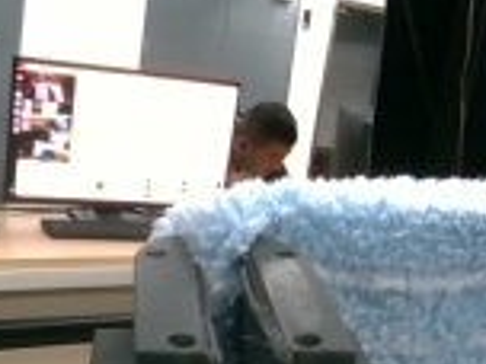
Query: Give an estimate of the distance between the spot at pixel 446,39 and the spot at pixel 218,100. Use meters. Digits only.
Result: 0.61
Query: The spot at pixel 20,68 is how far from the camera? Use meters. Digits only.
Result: 1.60
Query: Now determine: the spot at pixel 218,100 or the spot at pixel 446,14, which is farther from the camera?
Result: spot at pixel 218,100
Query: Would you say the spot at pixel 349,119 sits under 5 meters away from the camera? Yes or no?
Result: yes
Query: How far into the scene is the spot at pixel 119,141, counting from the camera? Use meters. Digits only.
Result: 1.75
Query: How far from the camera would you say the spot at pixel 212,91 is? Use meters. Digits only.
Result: 1.84
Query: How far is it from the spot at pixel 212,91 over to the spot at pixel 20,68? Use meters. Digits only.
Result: 0.50
